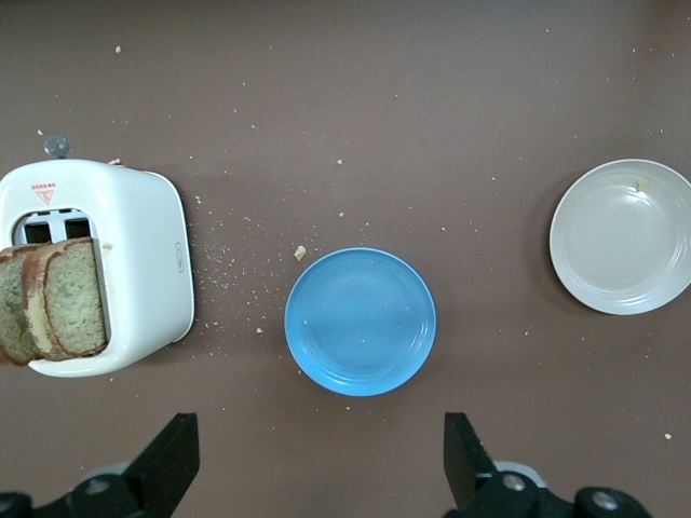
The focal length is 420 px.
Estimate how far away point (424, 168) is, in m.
0.550
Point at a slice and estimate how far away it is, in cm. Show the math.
Pixel: (61, 299)
Edges: (53, 244), (70, 357)
Size in the image = √((70 - 53)² + (357 - 244)²) = 114 px
Actual size ≈ 10.5 cm
Depth = focal length · actual size / size in the image = 420 · 10.5 / 114 = 38.7 cm
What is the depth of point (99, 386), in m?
0.591
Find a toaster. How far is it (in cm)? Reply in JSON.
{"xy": [54, 200], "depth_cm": 40.7}
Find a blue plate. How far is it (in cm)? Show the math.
Pixel: (361, 317)
Edges: (285, 322), (435, 322)
Size in the image = 435 - 285 = 150 px
Actual size ≈ 19.7 cm
Depth = focal length · actual size / size in the image = 420 · 19.7 / 150 = 55.2 cm
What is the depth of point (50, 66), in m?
0.555
